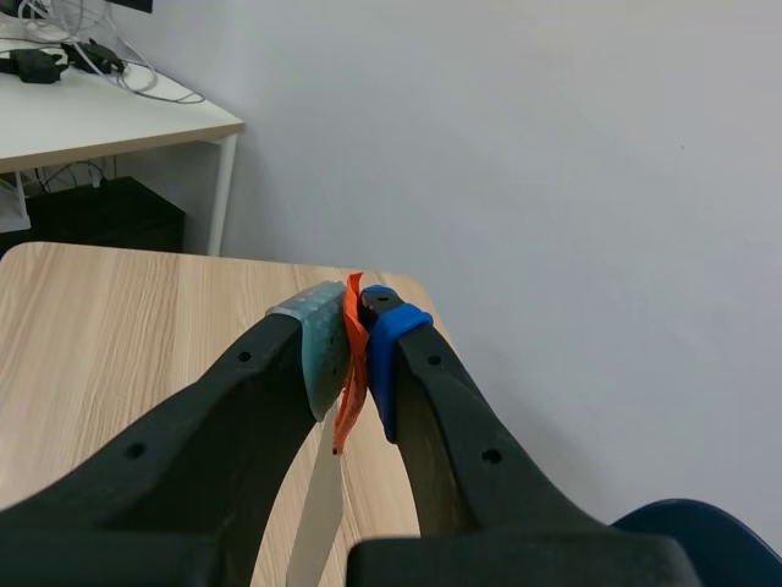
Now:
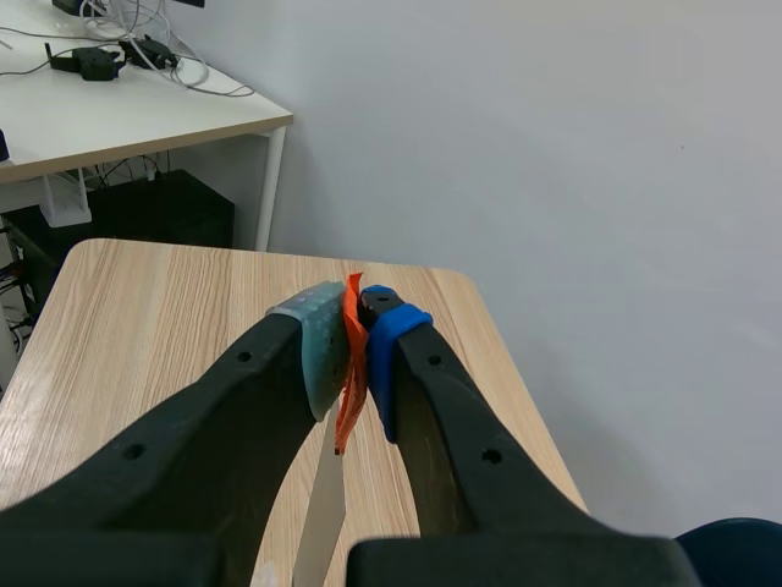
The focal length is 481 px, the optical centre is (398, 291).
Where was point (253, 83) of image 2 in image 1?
[203, 91]
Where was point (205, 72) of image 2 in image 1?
[154, 78]
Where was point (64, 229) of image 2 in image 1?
[1, 235]
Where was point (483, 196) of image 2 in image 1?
[432, 203]
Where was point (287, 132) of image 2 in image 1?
[239, 140]
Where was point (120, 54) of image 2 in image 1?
[62, 57]
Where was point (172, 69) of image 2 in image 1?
[119, 74]
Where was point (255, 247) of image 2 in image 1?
[206, 253]
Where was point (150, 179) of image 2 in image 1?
[95, 186]
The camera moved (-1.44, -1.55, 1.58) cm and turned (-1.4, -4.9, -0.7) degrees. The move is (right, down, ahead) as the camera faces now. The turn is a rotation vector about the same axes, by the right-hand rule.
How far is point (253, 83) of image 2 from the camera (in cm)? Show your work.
Match in image 1: (203, 91)
Lens distortion: small
Corrected for the turn = (203, 91) rotated by (1.4, 4.9, 0.7) degrees = (250, 81)
Parallax in x = 250 - 253 = -3 px, too small to triangulate
Depth by eye ≈ 132.7 cm
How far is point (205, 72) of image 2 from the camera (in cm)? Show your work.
Match in image 1: (154, 78)
Lens distortion: small
Corrected for the turn = (154, 78) rotated by (1.4, 4.9, 0.7) degrees = (204, 70)
Parallax in y = 70 - 72 = -2 px, too small to triangulate
Depth by eye ≈ 133.5 cm
